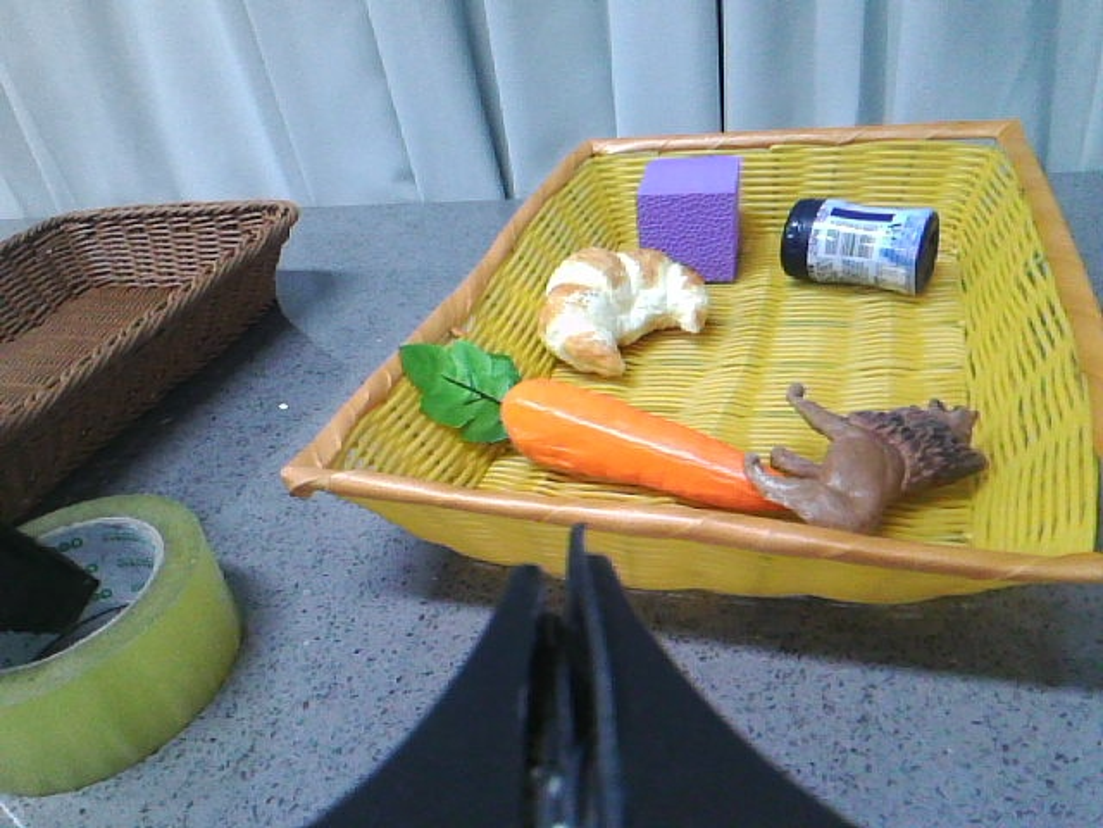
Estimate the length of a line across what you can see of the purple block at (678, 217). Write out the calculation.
True size ~ 5.9 cm
Edges: (638, 216), (738, 219)
Size in the image = sqrt((738 - 638)**2 + (219 - 216)**2) = 100 px
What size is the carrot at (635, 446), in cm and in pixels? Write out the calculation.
True size ~ 11.5 cm
Edges: (500, 409), (747, 478)
Size in the image = sqrt((747 - 500)**2 + (478 - 409)**2) = 256 px
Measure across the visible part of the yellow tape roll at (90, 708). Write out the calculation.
True size ~ 11.0 cm
Edges: (120, 497), (120, 770)
Size in the image = 770 - 497 = 273 px
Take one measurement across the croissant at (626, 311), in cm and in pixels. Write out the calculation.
True size ~ 9.2 cm
Edges: (542, 309), (705, 314)
Size in the image = sqrt((705 - 542)**2 + (314 - 309)**2) = 163 px
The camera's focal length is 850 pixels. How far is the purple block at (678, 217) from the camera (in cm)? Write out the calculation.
Distance = focal length * true size / size in the image = 850 * 5.9 / 100 = 50.1 cm
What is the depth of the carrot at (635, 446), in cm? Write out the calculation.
Distance = focal length * true size / size in the image = 850 * 11.5 / 256 = 38.2 cm
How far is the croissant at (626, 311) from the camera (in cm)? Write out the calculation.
Distance = focal length * true size / size in the image = 850 * 9.2 / 163 = 48.0 cm
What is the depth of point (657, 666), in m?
0.085
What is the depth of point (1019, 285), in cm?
40.4
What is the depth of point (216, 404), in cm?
52.2
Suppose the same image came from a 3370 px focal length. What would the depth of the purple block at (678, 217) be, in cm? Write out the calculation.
Distance = focal length * true size / size in the image = 3370 * 5.9 / 100 = 198.8 cm
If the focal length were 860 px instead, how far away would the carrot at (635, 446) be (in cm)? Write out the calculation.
Distance = focal length * true size / size in the image = 860 * 11.5 / 256 = 38.6 cm
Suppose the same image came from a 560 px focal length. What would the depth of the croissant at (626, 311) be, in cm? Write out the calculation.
Distance = focal length * true size / size in the image = 560 * 9.2 / 163 = 31.6 cm
